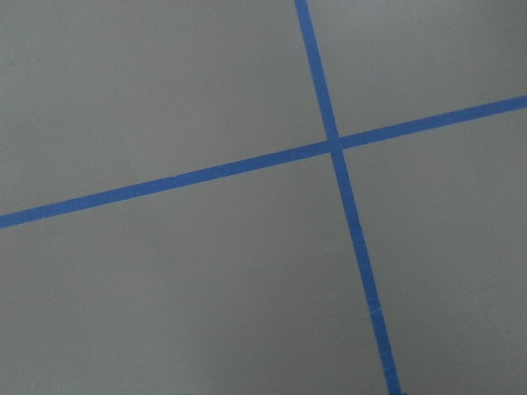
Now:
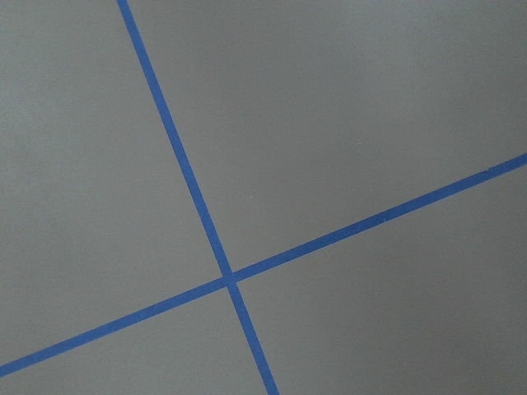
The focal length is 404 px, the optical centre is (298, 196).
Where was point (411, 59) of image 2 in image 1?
[128, 29]
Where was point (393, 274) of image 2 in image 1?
[54, 275]
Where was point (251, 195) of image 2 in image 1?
out of view
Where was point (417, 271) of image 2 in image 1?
[82, 276]
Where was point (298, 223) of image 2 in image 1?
out of view
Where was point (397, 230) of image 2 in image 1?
[69, 225]
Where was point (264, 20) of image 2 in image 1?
out of view
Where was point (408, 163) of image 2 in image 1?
[98, 150]
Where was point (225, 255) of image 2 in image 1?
out of view
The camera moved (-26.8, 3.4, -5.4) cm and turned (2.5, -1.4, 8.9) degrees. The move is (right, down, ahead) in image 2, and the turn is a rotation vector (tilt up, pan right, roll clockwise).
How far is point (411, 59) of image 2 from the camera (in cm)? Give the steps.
In image 1: (128, 29)
Lens distortion: small
Corrected for the turn = (128, 29) rotated by (-2.5, 1.4, -8.9) degrees = (120, 77)
Parallax in x = 120 - 411 = -291 px
Pixels from centre = 120 - 298 = -178 px
Depth = (focal length * move right - pixels from centre * move ahead) / parallax = (404 * (-26.8) - (-178) * (-5.4)) / (-291) = (-10827.2 - 961.2) / (-291) = -11788.4 / (-291) = 40.5 cm
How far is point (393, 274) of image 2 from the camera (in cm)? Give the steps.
In image 1: (54, 275)
Lens distortion: small
Corrected for the turn = (54, 275) rotated by (-2.5, 1.4, -8.9) degrees = (81, 328)
Parallax in x = 81 - 393 = -312 px
Pixels from centre = 81 - 298 = -217 px
Depth = (focal length * move right - pixels from centre * move ahead) / parallax = (404 * (-26.8) - (-217) * (-5.4)) / (-312) = (-10827.2 - 1171.8) / (-312) = -11999 / (-312) = 38.5 cm
